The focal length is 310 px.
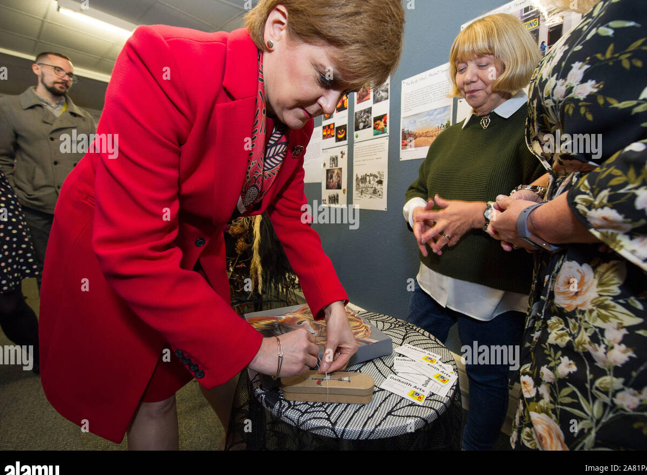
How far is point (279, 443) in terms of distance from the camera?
620 millimetres

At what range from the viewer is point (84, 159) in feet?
2.06

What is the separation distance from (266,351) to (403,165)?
152 centimetres

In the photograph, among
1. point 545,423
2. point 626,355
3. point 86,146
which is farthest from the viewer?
point 86,146

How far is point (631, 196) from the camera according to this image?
382 mm

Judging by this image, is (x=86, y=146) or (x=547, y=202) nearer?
(x=547, y=202)

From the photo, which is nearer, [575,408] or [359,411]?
[575,408]

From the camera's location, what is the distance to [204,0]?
288cm

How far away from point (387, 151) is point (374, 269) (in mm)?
798

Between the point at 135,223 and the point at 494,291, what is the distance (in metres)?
1.04

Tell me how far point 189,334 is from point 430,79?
5.43 feet

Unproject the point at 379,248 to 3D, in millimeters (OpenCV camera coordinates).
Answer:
(382, 73, 2063)

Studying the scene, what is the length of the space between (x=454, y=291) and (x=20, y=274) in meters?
2.15

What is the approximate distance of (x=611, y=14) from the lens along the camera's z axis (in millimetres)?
437

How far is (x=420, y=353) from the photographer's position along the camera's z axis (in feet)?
2.59

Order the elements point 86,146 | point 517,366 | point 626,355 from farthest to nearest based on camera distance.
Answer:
point 86,146, point 517,366, point 626,355

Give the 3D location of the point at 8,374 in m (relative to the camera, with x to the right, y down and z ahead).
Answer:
(-2.03, 0.89, 2.02)

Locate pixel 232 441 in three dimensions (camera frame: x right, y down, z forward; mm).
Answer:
(-214, 481, 723)

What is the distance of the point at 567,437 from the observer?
469 millimetres

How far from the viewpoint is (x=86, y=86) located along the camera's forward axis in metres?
5.73

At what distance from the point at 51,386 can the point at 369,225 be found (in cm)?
178

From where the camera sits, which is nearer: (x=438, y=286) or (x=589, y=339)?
(x=589, y=339)

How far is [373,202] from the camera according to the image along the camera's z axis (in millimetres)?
2048
